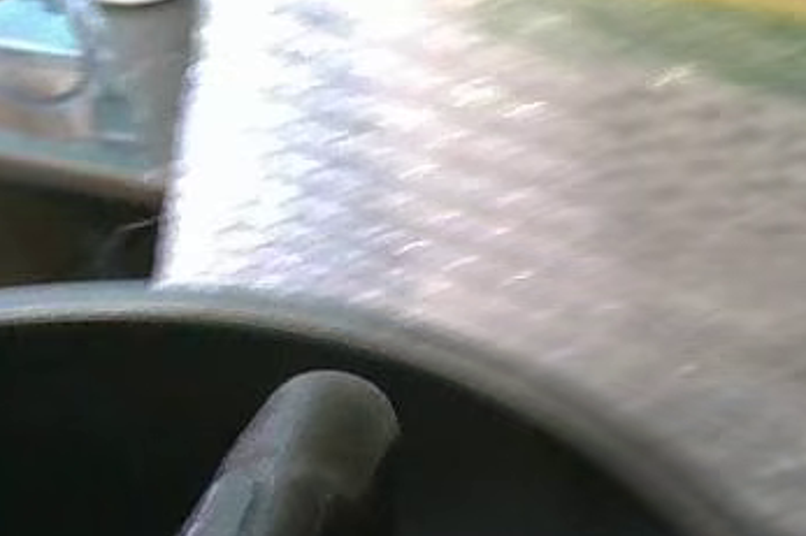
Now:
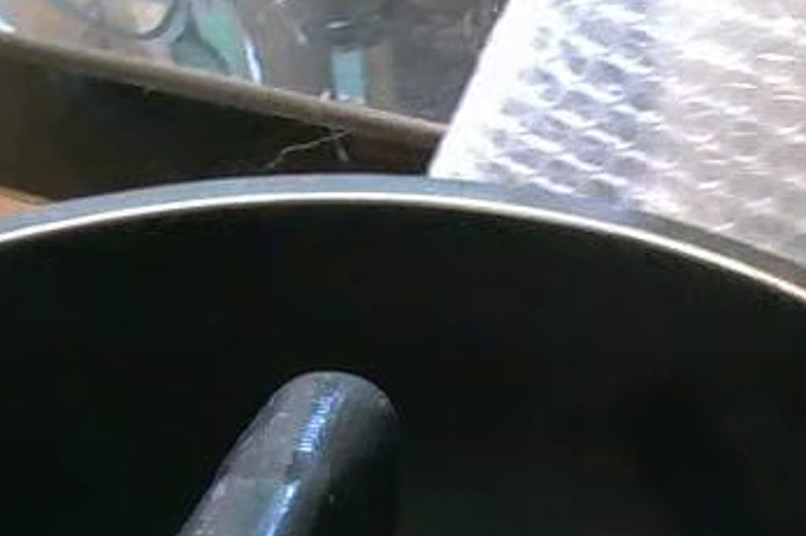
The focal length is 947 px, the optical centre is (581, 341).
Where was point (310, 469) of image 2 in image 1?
on the gripper
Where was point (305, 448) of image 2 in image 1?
on the gripper
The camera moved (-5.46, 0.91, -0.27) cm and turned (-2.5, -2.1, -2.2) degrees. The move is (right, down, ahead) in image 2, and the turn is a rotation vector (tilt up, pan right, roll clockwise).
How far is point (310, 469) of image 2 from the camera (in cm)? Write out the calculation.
Same point in image 1: it moves with the camera, so can't triangulate
Depth by eye ≈ 7.4 cm
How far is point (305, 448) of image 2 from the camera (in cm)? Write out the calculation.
Same point in image 1: it moves with the camera, so can't triangulate
Depth by eye ≈ 7.7 cm
